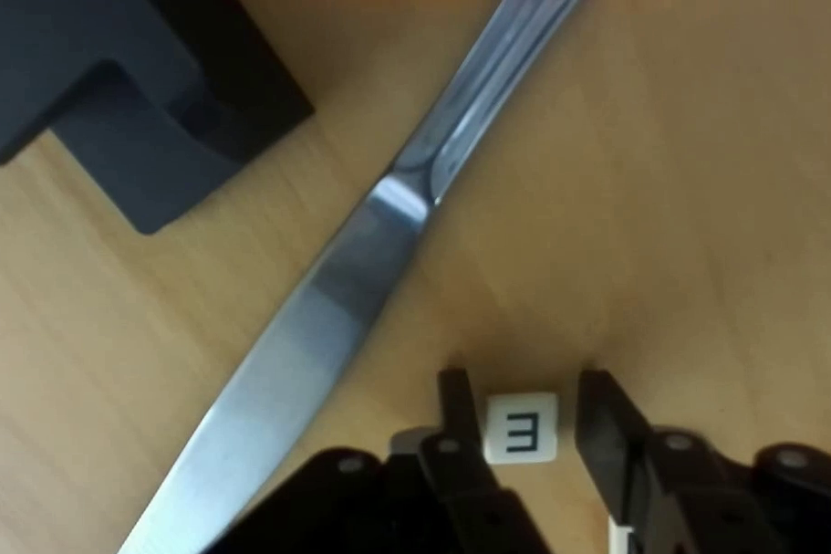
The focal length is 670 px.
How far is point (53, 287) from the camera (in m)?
0.156
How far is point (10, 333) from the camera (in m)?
0.160
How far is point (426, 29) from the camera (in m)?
0.137
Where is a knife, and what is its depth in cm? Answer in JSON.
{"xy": [276, 391], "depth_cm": 16.3}
